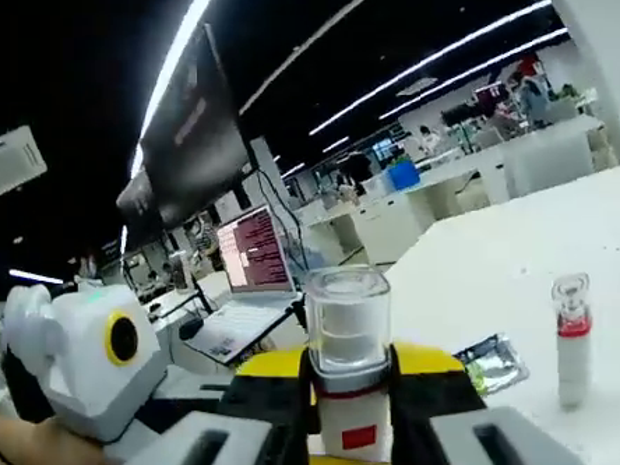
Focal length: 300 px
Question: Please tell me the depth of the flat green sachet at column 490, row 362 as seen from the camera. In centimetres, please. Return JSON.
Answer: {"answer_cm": 35}

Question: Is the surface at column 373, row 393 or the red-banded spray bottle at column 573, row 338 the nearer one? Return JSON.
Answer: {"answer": "surface at column 373, row 393"}

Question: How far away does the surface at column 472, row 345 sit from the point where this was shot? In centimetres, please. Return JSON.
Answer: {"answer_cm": 41}

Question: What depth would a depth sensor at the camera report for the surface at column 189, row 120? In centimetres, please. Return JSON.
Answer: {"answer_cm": 63}

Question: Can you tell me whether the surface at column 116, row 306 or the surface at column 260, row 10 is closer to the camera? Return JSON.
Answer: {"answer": "surface at column 116, row 306"}

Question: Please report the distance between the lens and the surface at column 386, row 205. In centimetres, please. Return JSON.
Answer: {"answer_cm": 289}

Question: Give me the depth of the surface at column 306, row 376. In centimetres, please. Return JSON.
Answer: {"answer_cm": 10}

